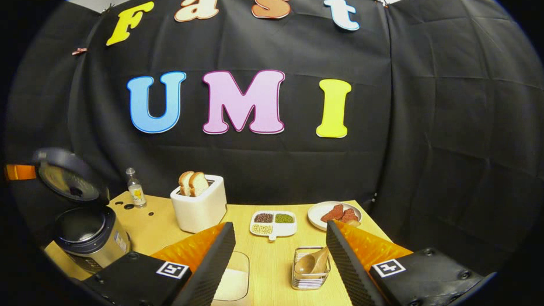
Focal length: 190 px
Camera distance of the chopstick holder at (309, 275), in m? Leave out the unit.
0.302

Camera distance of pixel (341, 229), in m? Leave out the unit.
0.122

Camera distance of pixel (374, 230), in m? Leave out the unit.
0.521

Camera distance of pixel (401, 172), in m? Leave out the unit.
0.841

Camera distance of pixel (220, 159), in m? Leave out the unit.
0.823

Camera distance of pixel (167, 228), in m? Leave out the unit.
0.553

